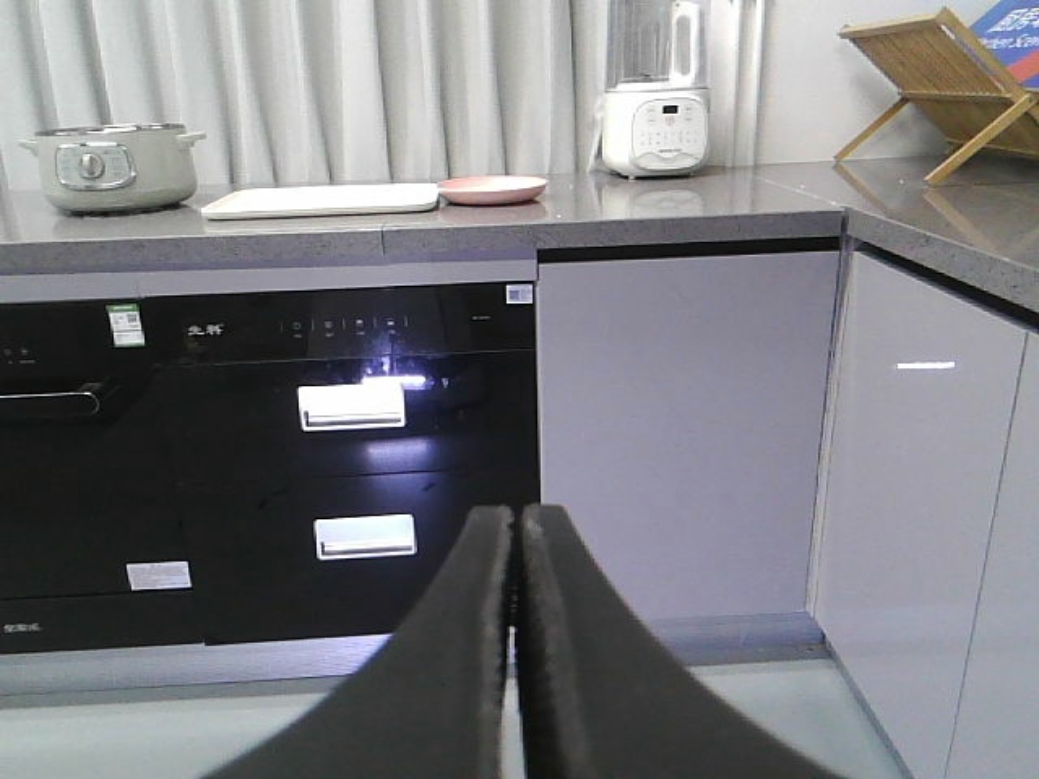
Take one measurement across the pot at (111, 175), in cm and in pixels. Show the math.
Real size ~ 13.8 cm
Edges: (110, 125), (113, 209)
Size in pixels = sqrt((113 - 110)**2 + (209 - 125)**2) = 84 px
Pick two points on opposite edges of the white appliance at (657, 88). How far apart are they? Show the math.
Real size ~ 19.4 cm
Edges: (607, 88), (707, 88)
Size in pixels = 707 - 607 = 100 px
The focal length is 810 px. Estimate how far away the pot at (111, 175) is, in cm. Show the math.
Depth = focal length * real size / size in pixels = 810 * 13.8 / 84 = 133.1 cm
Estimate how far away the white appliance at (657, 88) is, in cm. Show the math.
Depth = focal length * real size / size in pixels = 810 * 19.4 / 100 = 157.1 cm
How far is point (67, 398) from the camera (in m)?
1.231
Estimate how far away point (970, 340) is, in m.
0.917
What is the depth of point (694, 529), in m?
1.387
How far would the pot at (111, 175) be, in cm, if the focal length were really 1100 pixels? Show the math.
Depth = focal length * real size / size in pixels = 1100 * 13.8 / 84 = 180.7 cm
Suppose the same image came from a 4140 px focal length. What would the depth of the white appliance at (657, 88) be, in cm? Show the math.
Depth = focal length * real size / size in pixels = 4140 * 19.4 / 100 = 803.2 cm
